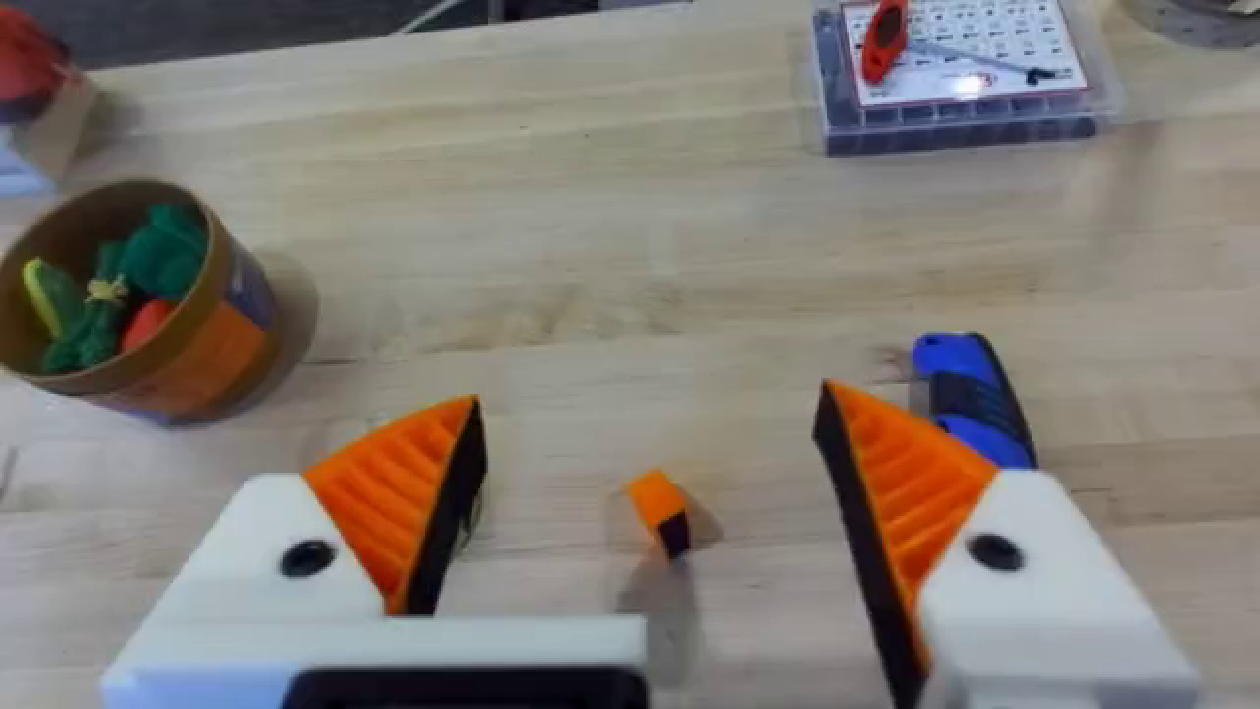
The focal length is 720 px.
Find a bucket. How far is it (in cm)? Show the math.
Location: (178, 381)
Endpoints: (139, 182), (139, 414)
Apparent span = 414 − 182 = 232 px
Actual span ≈ 14.4 cm
Depth = focal length × actual span ÷ apparent span = 720 × 14.4 ÷ 232 = 44.7 cm
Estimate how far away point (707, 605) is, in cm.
39.2
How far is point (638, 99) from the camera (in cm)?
55.3
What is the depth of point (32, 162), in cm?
56.3
